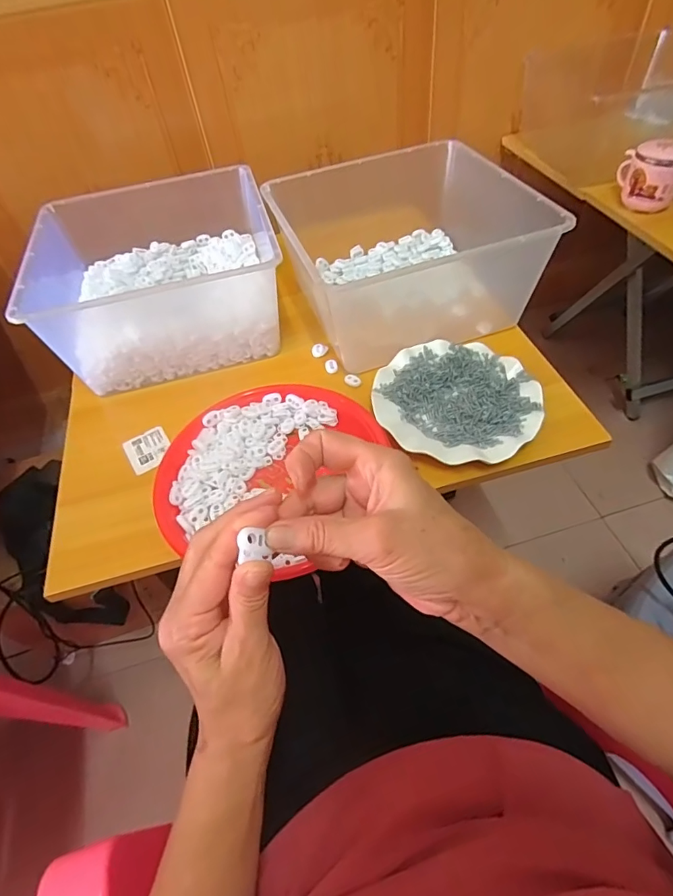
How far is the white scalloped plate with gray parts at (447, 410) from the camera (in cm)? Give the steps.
Endpoints: (371, 403), (543, 403)
Actual size ≈ 20.0 cm
Apparent size = 543 - 371 = 172 px
Focal length ≈ 470 px
Depth = focal length · actual size / apparent size = 470 · 20.0 / 172 = 54.7 cm
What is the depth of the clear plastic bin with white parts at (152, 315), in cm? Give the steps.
Endpoints: (5, 314), (282, 258)
Actual size ≈ 39.6 cm
Apparent size = √((282 - 5)² + (314 - 258)²) = 283 px
Depth = focal length · actual size / apparent size = 470 · 39.6 / 283 = 65.8 cm
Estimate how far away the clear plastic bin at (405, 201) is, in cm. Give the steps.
Endpoints: (303, 294), (571, 215)
Actual size ≈ 37.0 cm
Apparent size = √((571 - 303)² + (294 - 215)²) = 279 px
Depth = focal length · actual size / apparent size = 470 · 37.0 / 279 = 62.3 cm
